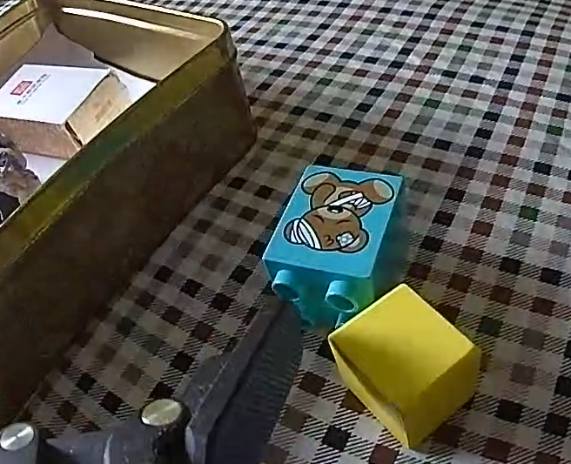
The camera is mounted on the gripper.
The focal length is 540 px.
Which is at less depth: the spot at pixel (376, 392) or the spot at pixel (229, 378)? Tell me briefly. The spot at pixel (229, 378), I think.
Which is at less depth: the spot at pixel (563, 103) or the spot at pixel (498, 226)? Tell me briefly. The spot at pixel (498, 226), I think.
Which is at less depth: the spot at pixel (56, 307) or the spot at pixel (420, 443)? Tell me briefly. The spot at pixel (420, 443), I think.
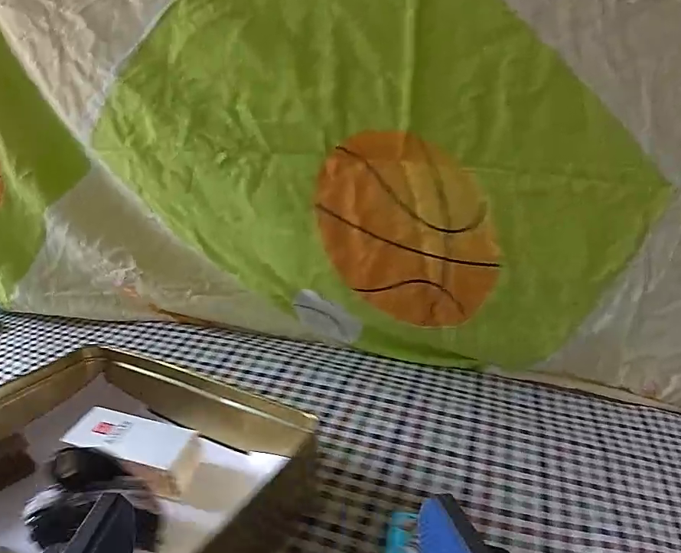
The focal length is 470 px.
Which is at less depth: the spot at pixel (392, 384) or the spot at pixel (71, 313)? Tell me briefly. The spot at pixel (392, 384), I think.
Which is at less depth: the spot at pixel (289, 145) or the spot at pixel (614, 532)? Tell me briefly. The spot at pixel (614, 532), I think.
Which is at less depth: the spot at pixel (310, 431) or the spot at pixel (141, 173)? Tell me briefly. The spot at pixel (310, 431), I think.
